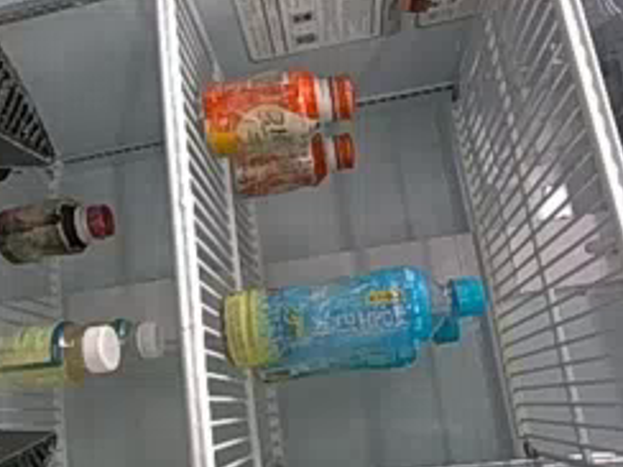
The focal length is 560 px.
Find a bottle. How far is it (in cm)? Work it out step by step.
Pixel: (351, 325)
Edge pixels: (229, 341), (484, 305)
Span in the image = √((484 − 229)² + (341 − 305)²) = 258 px
Real span ≈ 20.2 cm
Distance = focal length × real span ÷ span in the image = 560 × 20.2 ÷ 258 = 43.8 cm
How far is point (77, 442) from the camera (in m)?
0.736
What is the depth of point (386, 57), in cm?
63.2
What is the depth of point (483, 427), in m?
0.658
